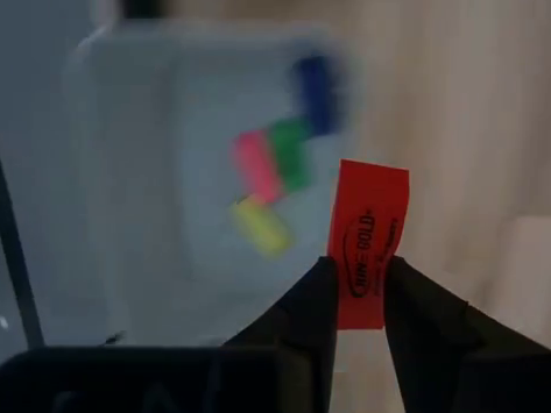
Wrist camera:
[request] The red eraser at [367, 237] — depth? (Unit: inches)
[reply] 3.9
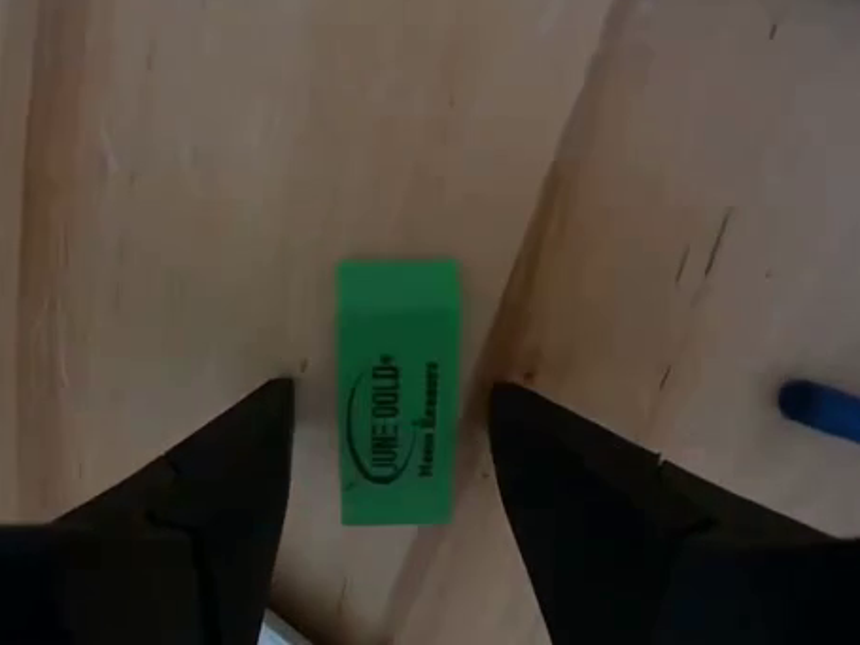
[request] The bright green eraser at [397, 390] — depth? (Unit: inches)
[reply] 3.9
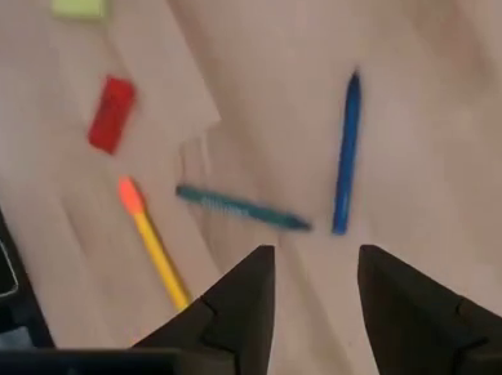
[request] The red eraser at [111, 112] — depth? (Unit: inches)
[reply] 10.8
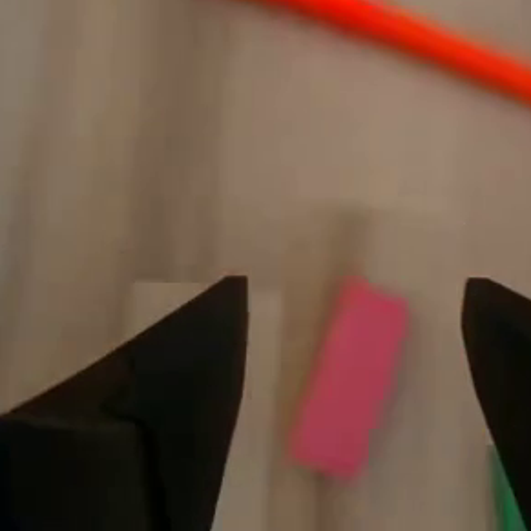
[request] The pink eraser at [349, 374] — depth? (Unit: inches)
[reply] 6.4
